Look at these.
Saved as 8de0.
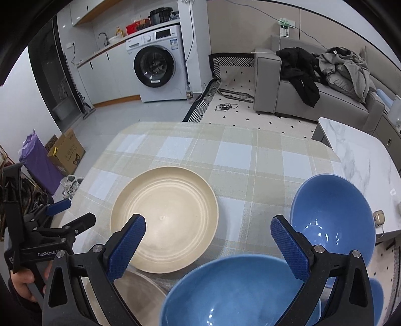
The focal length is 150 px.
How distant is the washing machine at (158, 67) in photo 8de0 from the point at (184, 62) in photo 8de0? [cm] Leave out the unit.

39.7

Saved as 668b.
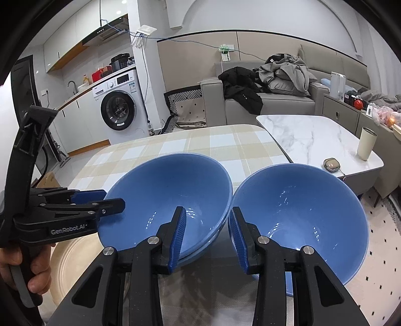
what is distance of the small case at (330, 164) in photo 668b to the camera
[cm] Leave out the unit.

42.6

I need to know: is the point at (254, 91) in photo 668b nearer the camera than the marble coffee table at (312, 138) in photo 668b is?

No

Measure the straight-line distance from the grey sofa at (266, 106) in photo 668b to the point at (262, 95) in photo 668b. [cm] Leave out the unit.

14.8

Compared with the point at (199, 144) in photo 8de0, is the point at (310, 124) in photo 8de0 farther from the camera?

Yes

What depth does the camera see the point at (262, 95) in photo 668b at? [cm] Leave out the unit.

142.1

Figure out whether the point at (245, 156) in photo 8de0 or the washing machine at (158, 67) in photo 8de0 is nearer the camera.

point at (245, 156) in photo 8de0

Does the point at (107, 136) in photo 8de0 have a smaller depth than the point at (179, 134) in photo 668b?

No

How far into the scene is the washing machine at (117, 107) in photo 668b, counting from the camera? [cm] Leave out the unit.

165.3

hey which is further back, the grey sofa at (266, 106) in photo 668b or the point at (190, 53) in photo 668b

point at (190, 53) in photo 668b

